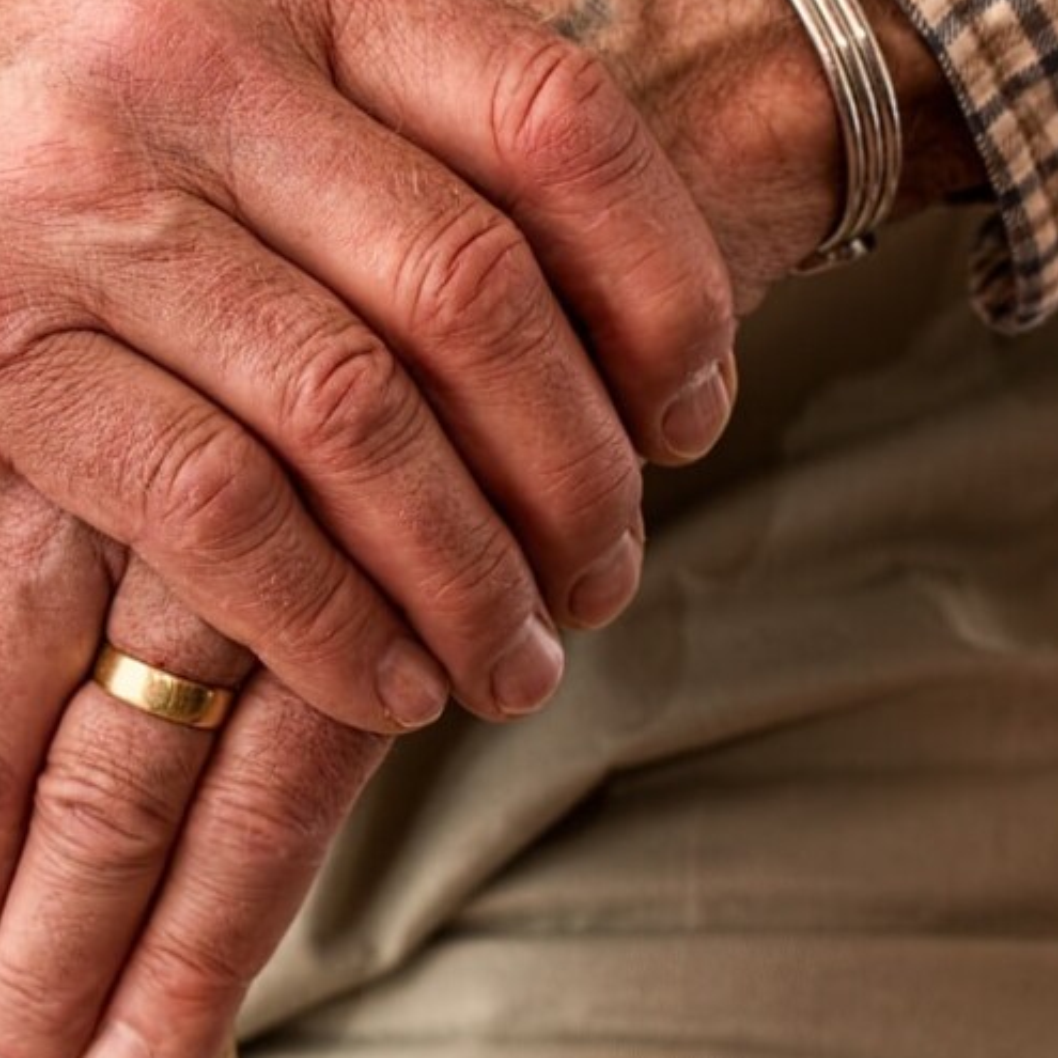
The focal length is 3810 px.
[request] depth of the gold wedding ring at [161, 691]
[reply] 56.8 cm
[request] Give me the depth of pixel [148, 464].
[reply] 54.2 cm
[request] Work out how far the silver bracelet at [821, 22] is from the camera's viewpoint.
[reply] 58.0 cm
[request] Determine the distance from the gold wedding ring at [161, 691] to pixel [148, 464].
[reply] 4.3 cm
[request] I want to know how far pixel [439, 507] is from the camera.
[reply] 54.3 cm
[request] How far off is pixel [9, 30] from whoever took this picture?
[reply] 55.7 cm
